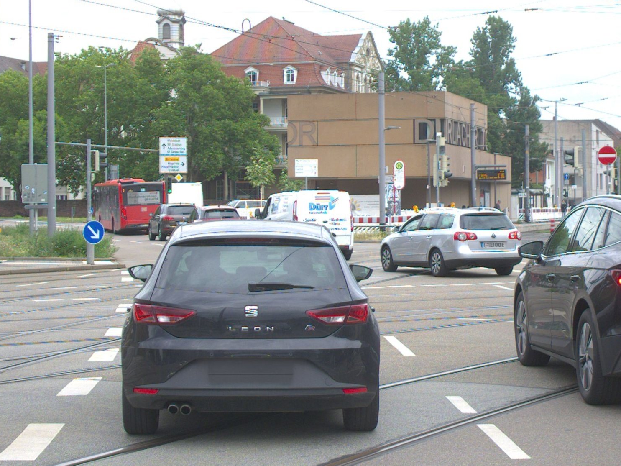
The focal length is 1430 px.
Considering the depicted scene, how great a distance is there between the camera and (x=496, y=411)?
10.8 metres

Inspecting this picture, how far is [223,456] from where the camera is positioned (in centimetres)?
889

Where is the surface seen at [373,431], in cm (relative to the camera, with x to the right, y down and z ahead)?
(40, 126, 916)

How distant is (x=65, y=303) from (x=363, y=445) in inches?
556

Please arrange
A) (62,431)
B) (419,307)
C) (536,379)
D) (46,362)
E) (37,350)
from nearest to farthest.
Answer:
1. (62,431)
2. (536,379)
3. (46,362)
4. (37,350)
5. (419,307)

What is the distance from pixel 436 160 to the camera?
78.7 meters

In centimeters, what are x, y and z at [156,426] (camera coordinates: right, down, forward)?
(-98, 122, 915)

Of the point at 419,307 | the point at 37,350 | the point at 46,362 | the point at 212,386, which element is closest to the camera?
the point at 212,386

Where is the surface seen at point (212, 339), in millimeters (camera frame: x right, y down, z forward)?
(-595, 644, 8710)

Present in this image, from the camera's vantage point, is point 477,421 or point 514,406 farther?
point 514,406

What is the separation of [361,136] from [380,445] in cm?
7108

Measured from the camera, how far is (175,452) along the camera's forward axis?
9.01 metres

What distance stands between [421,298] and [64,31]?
26.5 meters

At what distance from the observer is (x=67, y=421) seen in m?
10.2

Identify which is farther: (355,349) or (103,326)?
(103,326)

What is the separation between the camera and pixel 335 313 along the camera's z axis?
878 cm

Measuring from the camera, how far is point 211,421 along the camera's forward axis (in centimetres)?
889

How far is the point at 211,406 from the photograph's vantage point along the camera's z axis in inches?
341

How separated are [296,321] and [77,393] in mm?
3574

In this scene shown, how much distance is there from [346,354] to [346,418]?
389mm

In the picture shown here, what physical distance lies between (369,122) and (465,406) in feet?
227

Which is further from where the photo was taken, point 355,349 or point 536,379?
point 536,379

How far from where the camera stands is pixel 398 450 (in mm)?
9100
